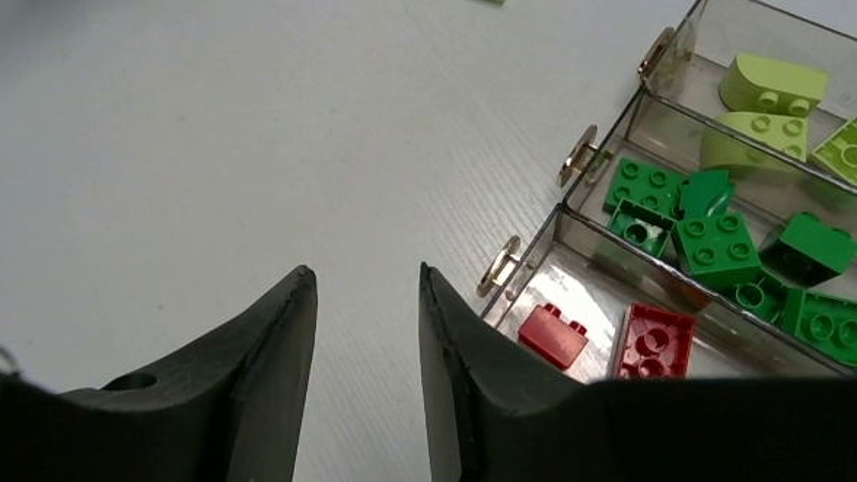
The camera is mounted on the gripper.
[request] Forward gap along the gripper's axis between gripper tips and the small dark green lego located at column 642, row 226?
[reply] Roughly 11.4 cm.
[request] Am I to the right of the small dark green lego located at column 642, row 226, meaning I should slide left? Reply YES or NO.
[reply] NO
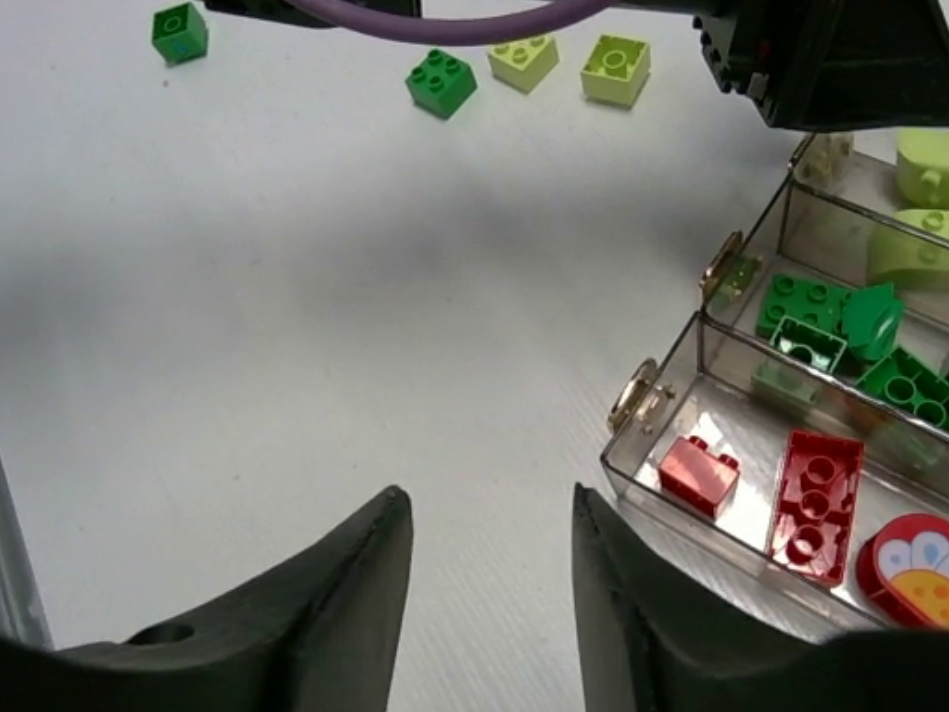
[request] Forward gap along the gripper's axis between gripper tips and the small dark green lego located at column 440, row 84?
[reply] Roughly 36.8 cm.
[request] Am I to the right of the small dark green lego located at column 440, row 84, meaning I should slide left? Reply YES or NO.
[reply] YES
